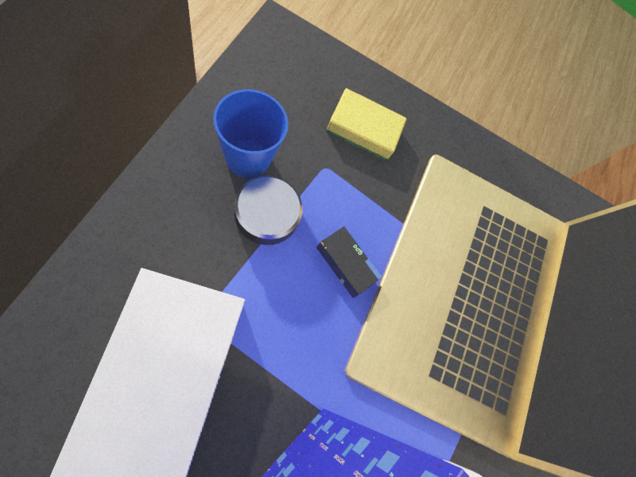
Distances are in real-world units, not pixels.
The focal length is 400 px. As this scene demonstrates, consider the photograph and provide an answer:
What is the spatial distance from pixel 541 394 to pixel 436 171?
1.071ft

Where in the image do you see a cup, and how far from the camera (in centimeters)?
(250, 130), 53.8 centimeters

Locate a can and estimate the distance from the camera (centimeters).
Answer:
(267, 210), 49.5 centimeters

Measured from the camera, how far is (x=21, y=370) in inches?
16.57

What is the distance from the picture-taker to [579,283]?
533 millimetres

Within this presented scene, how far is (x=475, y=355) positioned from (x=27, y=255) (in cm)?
75.5

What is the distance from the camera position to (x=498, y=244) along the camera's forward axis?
1.897 feet

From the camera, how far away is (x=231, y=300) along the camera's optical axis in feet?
1.448

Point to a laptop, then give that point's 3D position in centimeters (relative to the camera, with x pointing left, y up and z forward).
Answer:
(509, 325), at (-26.1, -11.8, 54.4)

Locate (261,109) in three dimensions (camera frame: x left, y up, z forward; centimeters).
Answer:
(7.0, 16.2, 50.1)

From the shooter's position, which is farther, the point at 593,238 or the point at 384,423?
the point at 593,238

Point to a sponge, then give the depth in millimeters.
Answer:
(366, 125), 573 millimeters

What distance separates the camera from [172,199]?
510 millimetres

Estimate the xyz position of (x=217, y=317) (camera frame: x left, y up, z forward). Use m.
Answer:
(0.109, -0.086, 0.433)

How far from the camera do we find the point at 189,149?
535 mm

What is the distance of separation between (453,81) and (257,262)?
1730 mm

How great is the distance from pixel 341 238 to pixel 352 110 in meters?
0.195

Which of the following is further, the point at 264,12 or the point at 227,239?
the point at 264,12

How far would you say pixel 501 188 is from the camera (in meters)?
0.613

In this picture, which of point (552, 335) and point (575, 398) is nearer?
point (575, 398)

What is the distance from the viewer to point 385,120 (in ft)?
1.912
